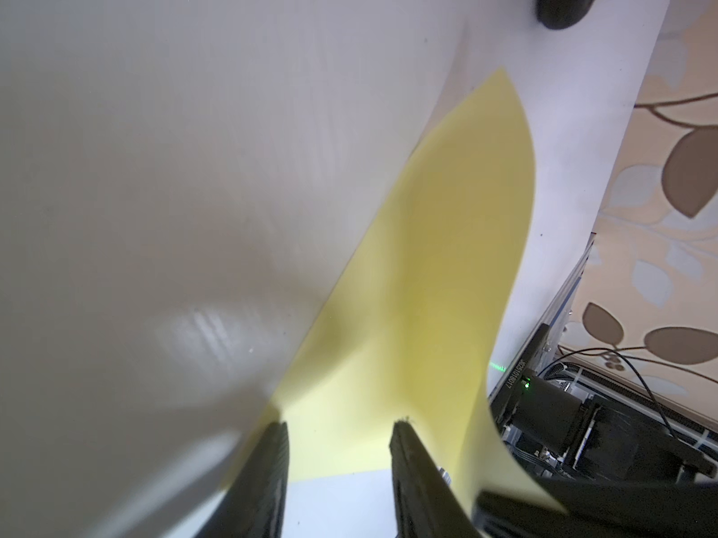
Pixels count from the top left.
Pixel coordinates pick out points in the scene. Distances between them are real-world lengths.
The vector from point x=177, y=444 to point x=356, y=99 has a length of 8.8 centimetres.
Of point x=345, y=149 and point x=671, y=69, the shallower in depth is point x=345, y=149.
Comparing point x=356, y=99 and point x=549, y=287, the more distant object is point x=549, y=287.
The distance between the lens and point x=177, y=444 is 7.0 centimetres.
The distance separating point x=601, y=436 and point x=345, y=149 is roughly 38.9 centimetres.
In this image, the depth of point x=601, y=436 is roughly 31.5 centimetres.
